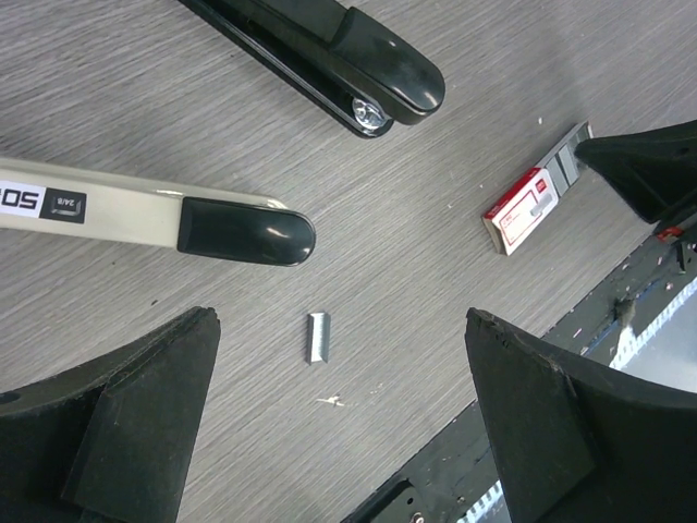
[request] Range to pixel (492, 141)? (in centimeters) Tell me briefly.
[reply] 33.2 centimeters.
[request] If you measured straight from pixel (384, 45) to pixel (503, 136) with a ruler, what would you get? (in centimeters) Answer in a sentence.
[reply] My estimate is 16.9 centimeters.
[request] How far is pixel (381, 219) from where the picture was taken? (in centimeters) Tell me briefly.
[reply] Close to 29.7 centimeters.
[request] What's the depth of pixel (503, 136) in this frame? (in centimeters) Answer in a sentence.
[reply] Pixel (503, 136) sits about 33.6 centimeters away.
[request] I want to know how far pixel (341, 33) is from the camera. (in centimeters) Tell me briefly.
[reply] Around 19.8 centimeters.
